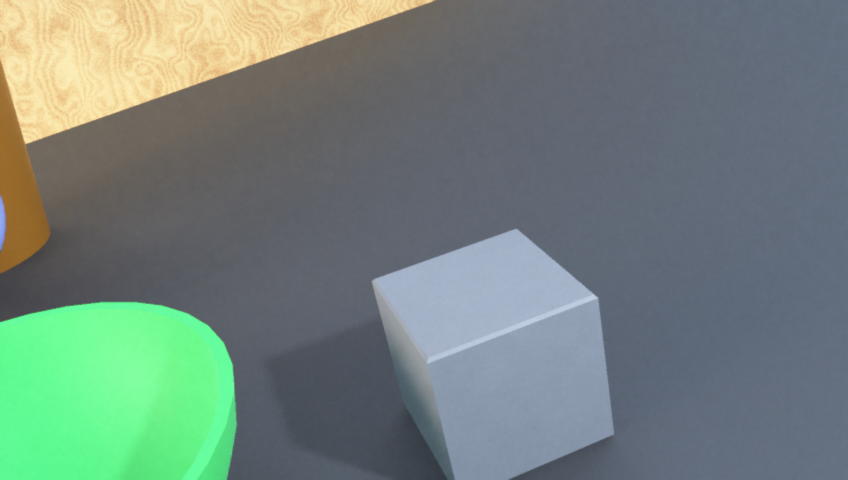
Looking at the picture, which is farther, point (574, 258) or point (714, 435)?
point (574, 258)

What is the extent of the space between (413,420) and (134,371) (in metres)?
0.073

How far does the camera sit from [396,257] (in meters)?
0.290

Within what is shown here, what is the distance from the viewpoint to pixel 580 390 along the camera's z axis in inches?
7.22

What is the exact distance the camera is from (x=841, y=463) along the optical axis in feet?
0.567

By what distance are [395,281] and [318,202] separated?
15.6 cm

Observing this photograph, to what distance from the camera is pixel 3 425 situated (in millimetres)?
215

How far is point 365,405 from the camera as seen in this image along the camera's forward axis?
221 millimetres

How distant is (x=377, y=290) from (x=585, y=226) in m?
0.110

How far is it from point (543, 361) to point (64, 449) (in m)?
0.127

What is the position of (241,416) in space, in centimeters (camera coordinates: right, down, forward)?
(-5.0, 4.8, 22.7)

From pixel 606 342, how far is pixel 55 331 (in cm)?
14.5

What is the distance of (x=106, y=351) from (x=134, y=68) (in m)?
0.442

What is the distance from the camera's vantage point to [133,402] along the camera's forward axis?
21.3cm

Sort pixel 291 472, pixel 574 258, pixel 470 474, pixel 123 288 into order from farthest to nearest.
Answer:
1. pixel 123 288
2. pixel 574 258
3. pixel 291 472
4. pixel 470 474

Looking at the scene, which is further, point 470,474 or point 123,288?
point 123,288

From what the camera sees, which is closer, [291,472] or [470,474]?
[470,474]

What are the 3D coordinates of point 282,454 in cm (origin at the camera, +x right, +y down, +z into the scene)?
(-3.6, 5.4, 21.0)

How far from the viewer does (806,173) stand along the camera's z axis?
28.5cm

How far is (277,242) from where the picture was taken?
12.59 inches

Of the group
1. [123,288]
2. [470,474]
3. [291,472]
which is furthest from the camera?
[123,288]

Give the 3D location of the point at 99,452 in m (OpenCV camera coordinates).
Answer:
(-0.083, 0.054, 0.212)

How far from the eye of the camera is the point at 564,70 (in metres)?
0.434
